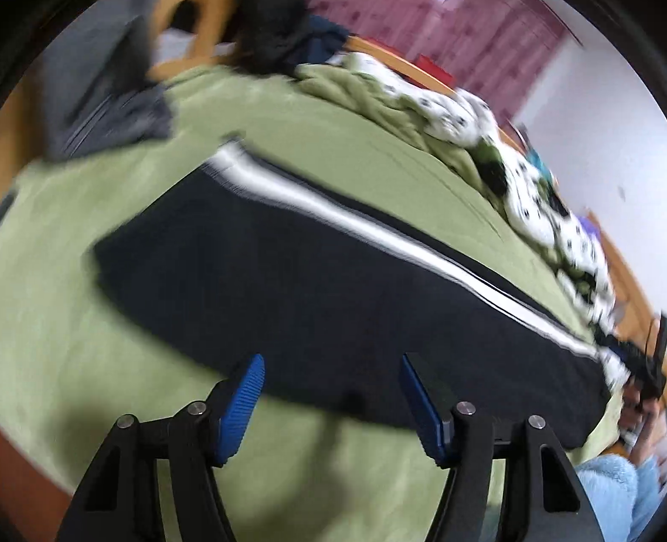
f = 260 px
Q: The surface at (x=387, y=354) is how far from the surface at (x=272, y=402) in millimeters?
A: 84
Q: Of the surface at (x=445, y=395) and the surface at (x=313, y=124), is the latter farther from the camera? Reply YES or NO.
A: YES
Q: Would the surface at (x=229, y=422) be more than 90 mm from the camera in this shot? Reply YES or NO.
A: NO
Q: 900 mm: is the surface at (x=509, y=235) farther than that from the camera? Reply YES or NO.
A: NO
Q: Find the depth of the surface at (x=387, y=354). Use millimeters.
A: 172
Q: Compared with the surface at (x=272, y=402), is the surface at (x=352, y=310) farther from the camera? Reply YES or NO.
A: YES
